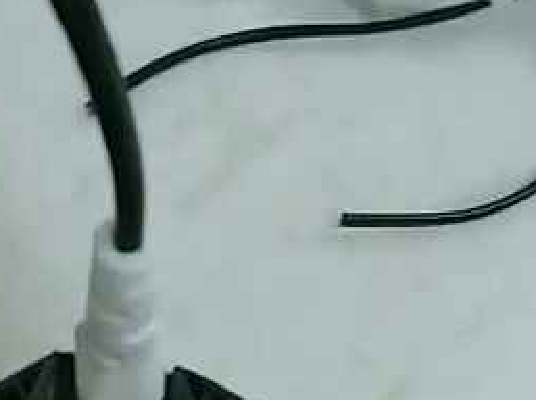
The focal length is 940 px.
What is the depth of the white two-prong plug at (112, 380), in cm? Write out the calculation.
Real size: about 1.2 cm
Endpoints: (76, 378), (163, 384)
Size in pixels = sqrt((163 - 76)^2 + (384 - 378)^2) = 87 px
Depth = focal length * real size / size in pixels = 940 * 1.2 / 87 = 13.0 cm
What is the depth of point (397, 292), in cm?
25.5
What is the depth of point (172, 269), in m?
0.260
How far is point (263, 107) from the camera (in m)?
0.283
